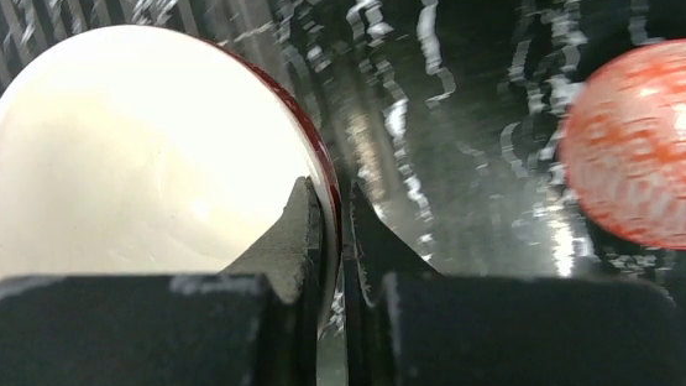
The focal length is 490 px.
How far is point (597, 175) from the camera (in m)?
0.298
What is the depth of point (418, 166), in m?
0.377
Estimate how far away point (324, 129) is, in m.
0.401
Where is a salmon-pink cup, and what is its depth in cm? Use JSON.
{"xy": [140, 152], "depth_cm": 17.7}
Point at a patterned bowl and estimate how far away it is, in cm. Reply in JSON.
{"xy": [645, 141], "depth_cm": 30.5}
